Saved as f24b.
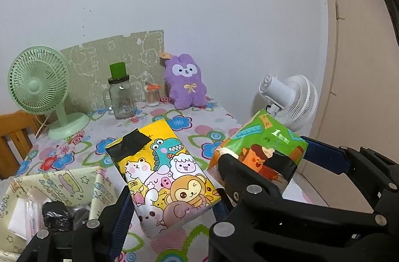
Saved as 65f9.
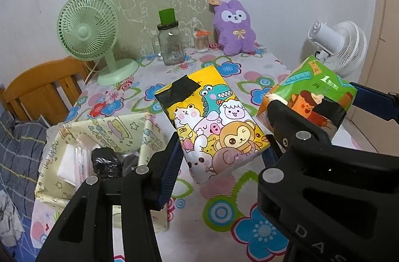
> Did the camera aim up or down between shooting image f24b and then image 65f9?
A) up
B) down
B) down
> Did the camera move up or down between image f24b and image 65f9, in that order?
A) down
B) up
A) down
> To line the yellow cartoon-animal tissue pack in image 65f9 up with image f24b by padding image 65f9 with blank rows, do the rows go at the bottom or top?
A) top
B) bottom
A) top
